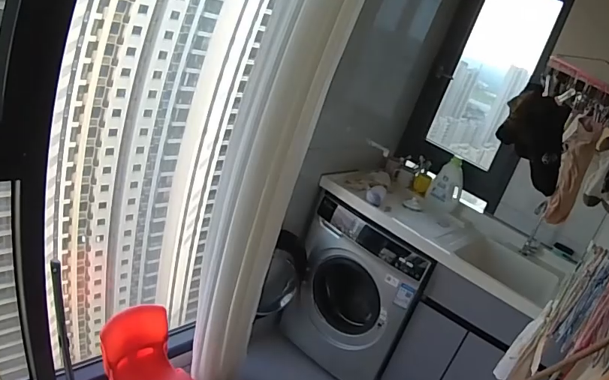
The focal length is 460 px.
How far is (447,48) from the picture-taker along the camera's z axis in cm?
221.6

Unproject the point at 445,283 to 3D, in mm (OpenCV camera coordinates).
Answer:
(554, 383, 1767)

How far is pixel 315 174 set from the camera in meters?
2.04

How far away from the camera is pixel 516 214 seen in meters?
2.11

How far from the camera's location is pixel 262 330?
2248 mm

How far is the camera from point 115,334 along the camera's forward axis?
1.31m

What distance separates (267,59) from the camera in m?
1.28

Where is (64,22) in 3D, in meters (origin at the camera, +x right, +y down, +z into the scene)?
(-0.598, -0.368, 0.937)

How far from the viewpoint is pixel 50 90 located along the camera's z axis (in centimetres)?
99.0

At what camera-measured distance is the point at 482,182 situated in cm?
208.3

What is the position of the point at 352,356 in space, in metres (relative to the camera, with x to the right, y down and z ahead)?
(0.190, 0.760, 2.015)

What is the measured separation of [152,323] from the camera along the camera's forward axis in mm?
1435
